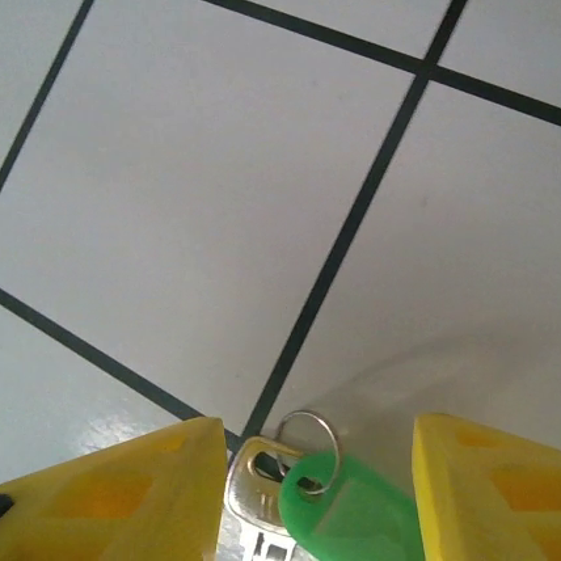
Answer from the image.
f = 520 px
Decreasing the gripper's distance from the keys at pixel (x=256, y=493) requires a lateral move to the left.
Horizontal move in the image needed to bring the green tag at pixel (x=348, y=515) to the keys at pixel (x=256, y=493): left.
